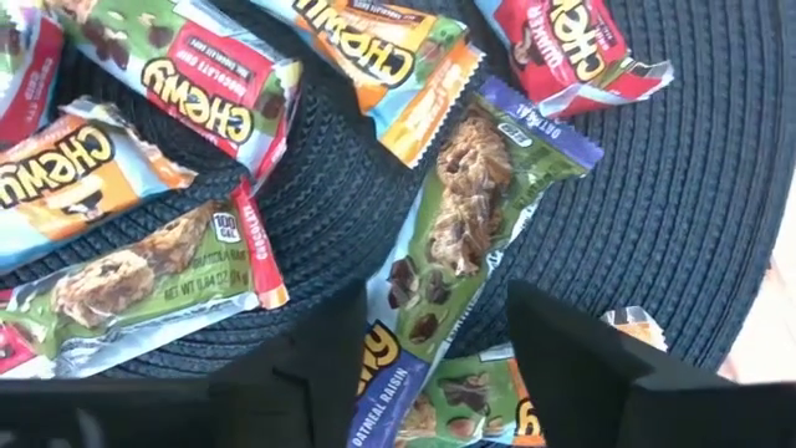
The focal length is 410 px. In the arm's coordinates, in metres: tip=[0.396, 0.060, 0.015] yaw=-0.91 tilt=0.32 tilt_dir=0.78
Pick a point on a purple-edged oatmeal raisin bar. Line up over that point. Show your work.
Purple-edged oatmeal raisin bar: at (467, 212)
Going straight down, the gripper lands at: (438, 296)
Gap right in the image ≈ 0.007 m
Gap up in the image ≈ 0.022 m
Image right, in the arm's axes = (cos(yaw), sin(yaw)) = (cos(-0.91), sin(-0.91)) = (0.614, -0.790)
Image up, in the arm's axes = (-sin(yaw), cos(yaw)) = (0.790, 0.614)
Move = gap right × image right + gap up × image up = 0.007 × (0.614, -0.790) + 0.022 × (0.790, 0.614) = (0.022, 0.008) m
Target = tip + move = (0.396, 0.060) + (0.022, 0.008) = (0.418, 0.068) m
Distance to move = √(0.022² + 0.008²) = 0.023 m
Lined up to begin with (within 0.02 m)? 0.023 ≥ 0.02, so no
